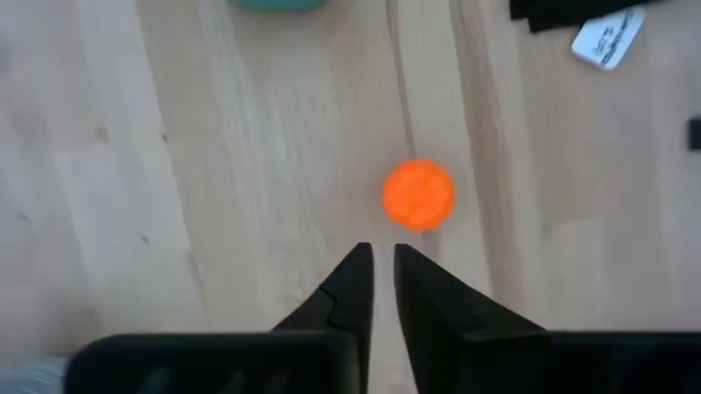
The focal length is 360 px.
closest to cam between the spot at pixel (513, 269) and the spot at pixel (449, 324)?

The spot at pixel (449, 324).

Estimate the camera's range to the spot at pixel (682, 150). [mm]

Around 268 mm.

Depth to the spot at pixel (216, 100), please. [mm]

Around 272 mm.

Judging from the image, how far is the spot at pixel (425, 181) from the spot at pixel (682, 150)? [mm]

Around 206 mm.

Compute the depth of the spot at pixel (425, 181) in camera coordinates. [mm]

Around 240 mm.

